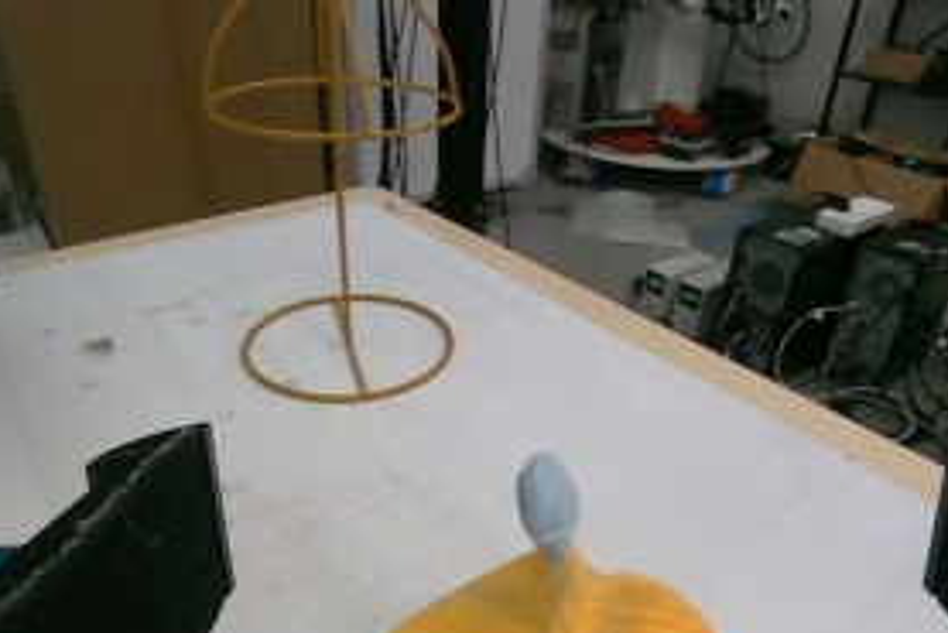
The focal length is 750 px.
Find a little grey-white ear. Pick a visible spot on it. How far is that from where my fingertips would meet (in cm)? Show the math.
Where the fingertips would meet: pixel (555, 452), depth ≈ 11.2 cm
Little grey-white ear: pixel (549, 504), depth ≈ 23.7 cm
Forward = object depth - fingertip depth = 23.7 - 11.2 = 12.5 cm
Right of the fingertips ≈ 0.8 cm
Down from the fingertips ≈ 2.4 cm
Straight-line distance = sqrt(forward^2 + right^2 + down^2) = sqrt(12.5^2 + 0.8^2 + 2.4^2) = 12.8 cm
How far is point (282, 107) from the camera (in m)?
2.051
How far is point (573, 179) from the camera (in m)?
3.062
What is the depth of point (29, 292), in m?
0.622
